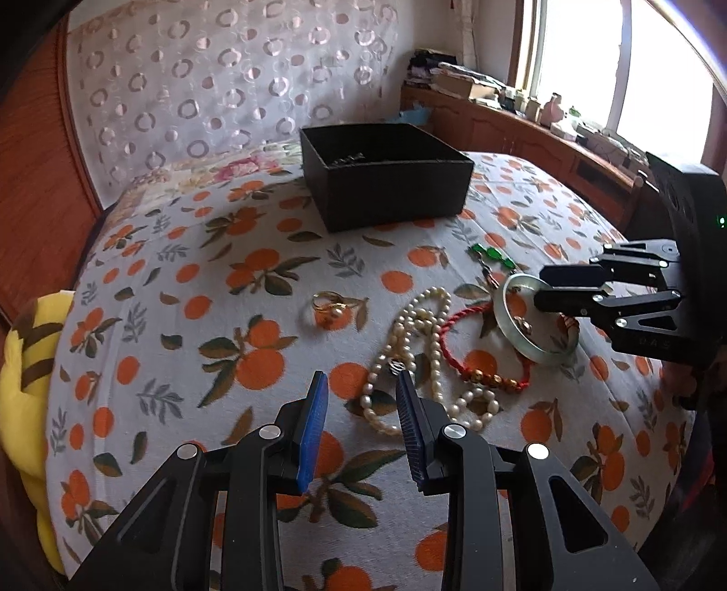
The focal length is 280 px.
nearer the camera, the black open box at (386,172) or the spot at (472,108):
The black open box at (386,172)
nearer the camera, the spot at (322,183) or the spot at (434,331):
The spot at (434,331)
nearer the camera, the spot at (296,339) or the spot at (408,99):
The spot at (296,339)
